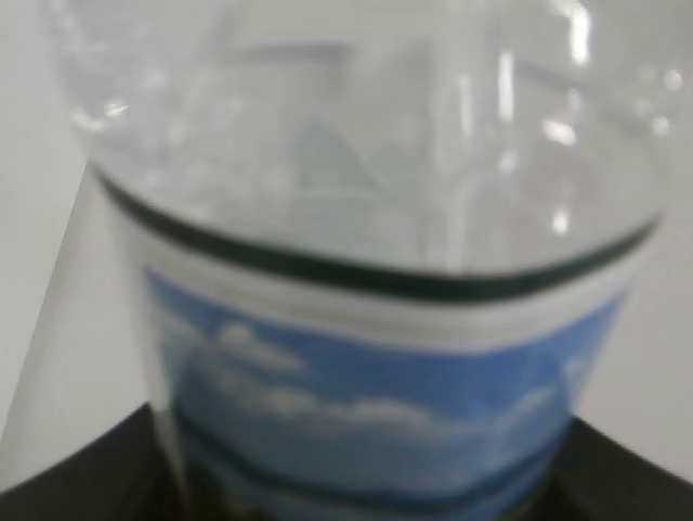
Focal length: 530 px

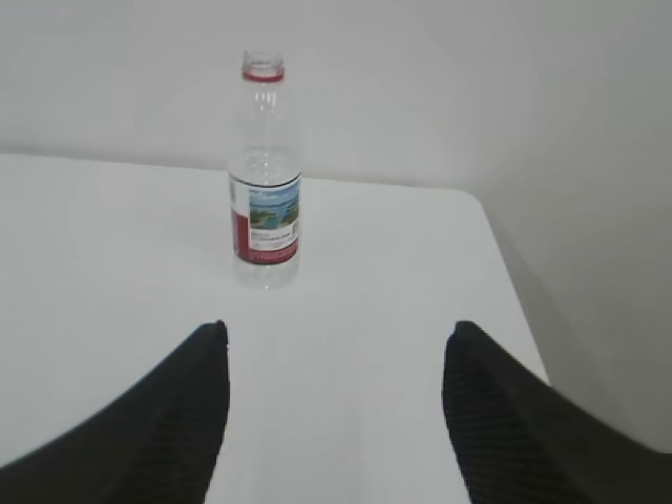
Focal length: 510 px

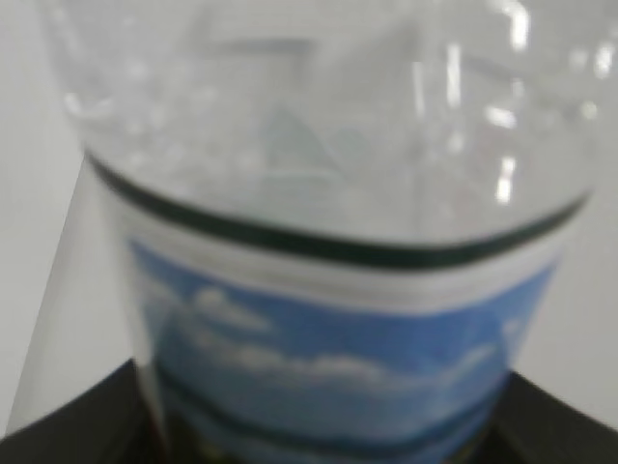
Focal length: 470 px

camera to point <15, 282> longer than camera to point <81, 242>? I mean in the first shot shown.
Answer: no
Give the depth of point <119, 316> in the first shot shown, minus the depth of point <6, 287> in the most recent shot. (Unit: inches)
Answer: 2.2 inches
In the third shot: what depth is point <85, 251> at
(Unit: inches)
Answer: about 16.9 inches
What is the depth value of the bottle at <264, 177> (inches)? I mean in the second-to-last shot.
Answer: about 16.4 inches
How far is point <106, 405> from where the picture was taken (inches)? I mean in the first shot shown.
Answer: about 14.9 inches
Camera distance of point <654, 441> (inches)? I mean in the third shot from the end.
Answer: about 12.7 inches
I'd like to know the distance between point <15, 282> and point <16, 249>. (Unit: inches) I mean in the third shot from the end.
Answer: about 0.9 inches
